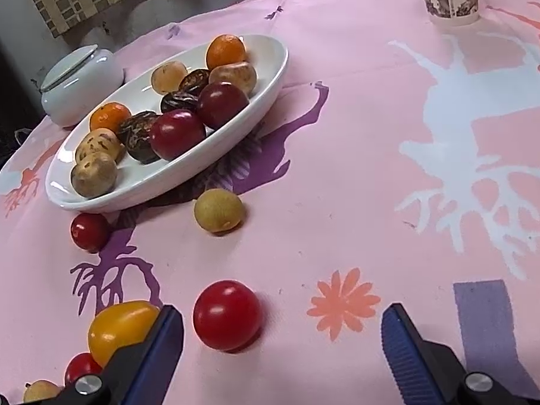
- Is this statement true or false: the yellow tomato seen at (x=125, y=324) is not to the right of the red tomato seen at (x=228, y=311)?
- true
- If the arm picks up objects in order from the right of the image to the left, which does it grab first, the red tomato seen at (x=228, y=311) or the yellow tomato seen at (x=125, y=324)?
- the red tomato
